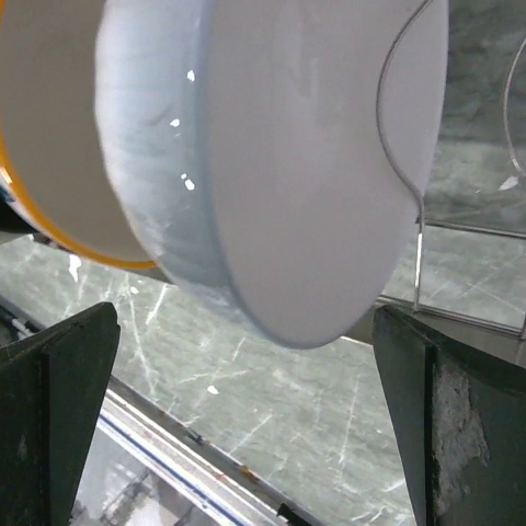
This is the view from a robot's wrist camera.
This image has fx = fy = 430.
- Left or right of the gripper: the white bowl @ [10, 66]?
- Left
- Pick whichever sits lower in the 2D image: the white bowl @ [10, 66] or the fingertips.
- The fingertips
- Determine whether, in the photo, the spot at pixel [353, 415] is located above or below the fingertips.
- Below
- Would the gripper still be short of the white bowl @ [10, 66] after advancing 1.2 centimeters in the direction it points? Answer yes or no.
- Yes
